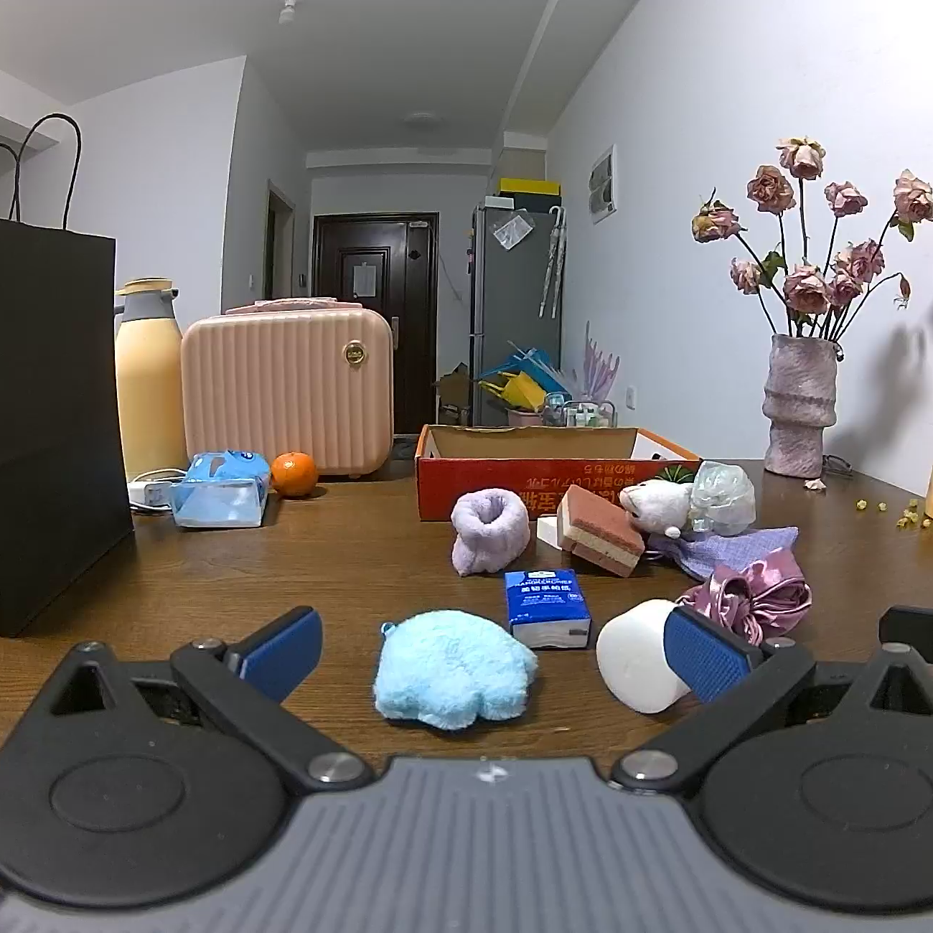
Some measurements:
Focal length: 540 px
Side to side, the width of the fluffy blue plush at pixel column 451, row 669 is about 3 inches.
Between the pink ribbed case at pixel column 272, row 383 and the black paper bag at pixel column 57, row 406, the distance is 13 inches.
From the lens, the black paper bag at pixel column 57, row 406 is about 14 inches away.
